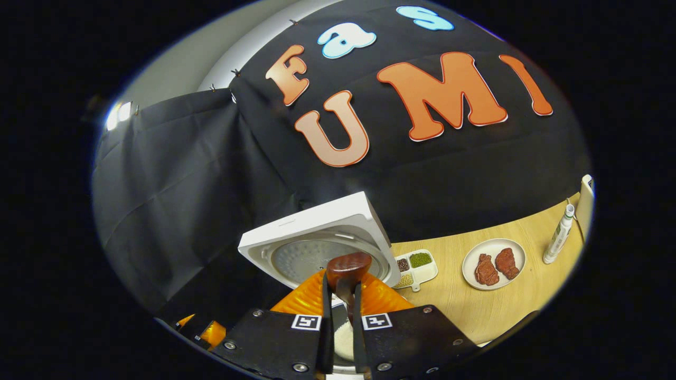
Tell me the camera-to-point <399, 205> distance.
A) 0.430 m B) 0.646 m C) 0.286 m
B
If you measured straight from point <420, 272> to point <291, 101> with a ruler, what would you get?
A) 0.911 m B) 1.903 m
A
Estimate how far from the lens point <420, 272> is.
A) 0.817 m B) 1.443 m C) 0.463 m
C
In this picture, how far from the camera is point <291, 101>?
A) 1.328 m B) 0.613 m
B
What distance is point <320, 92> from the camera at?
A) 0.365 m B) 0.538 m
B
